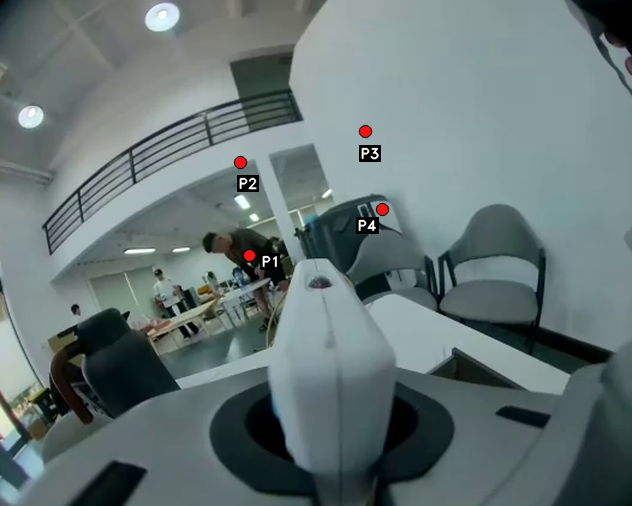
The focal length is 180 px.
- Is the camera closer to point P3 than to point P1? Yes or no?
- Yes.
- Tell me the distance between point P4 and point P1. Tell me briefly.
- Looks like 1.44 meters.
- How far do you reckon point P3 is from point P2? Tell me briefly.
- Estimated: 1.97 meters.
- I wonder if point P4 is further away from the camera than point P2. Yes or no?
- No.
